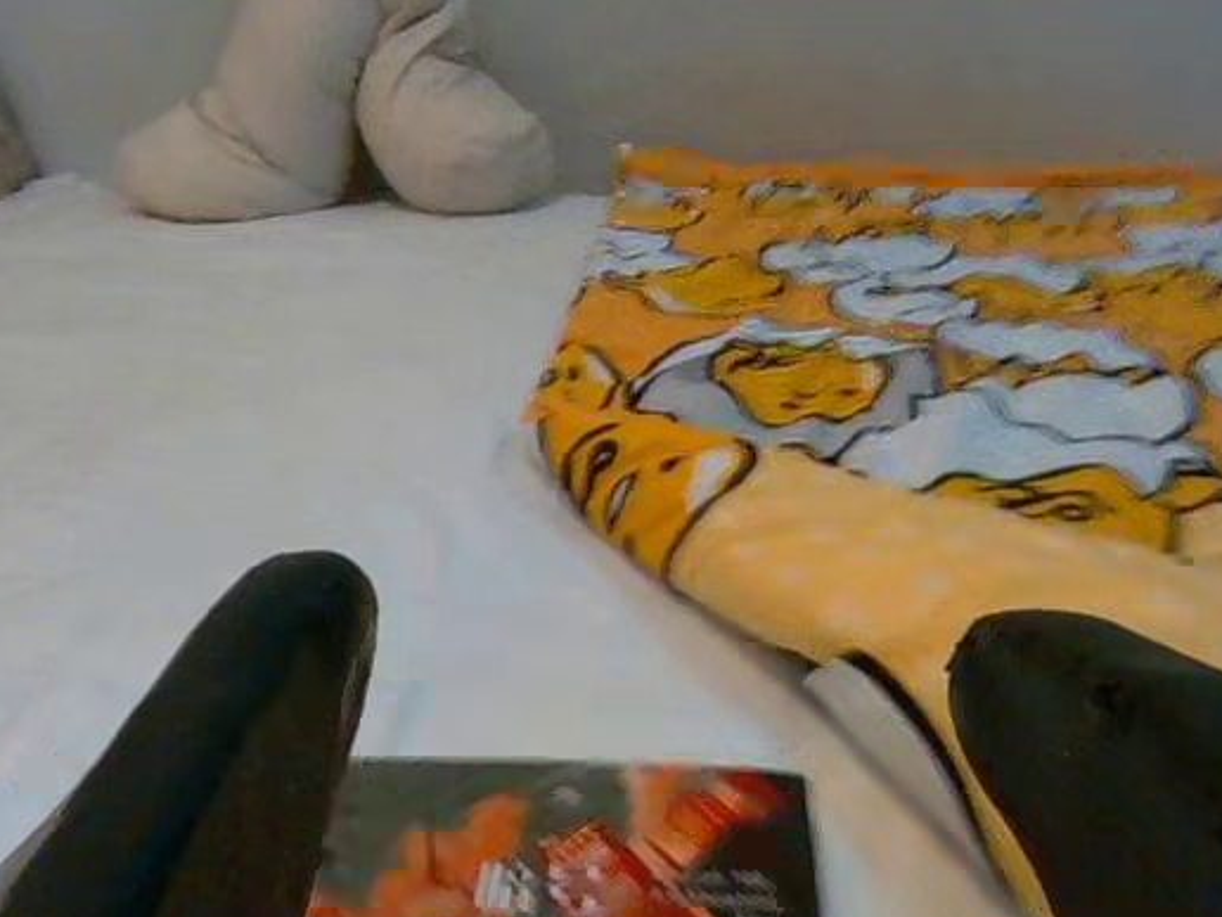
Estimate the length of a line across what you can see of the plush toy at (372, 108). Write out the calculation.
Real span ≈ 37.8 cm
Opposite edges: (174, 108), (522, 108)
Span in pixels = 522 − 174 = 348 px
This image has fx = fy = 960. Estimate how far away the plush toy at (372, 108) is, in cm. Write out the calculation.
Depth = focal length × real span / span in pixels = 960 × 37.8 / 348 = 104.3 cm
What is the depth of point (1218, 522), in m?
0.402
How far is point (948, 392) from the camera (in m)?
0.526
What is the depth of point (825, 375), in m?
0.548
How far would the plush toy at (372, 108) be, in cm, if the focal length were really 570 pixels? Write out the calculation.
Depth = focal length × real span / span in pixels = 570 × 37.8 / 348 = 61.9 cm
